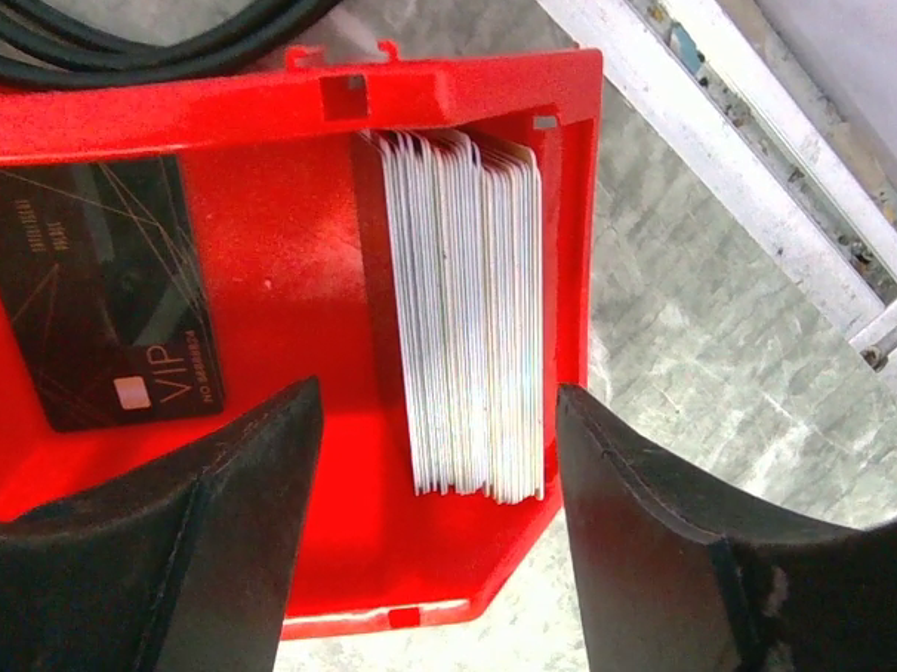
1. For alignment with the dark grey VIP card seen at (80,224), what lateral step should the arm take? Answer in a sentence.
The lateral shift required before the jaws line up with the dark grey VIP card seen at (80,224) is 9.6 cm left.
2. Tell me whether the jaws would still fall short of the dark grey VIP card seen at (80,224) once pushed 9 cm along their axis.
no
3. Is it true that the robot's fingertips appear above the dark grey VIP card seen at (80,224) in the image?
No.
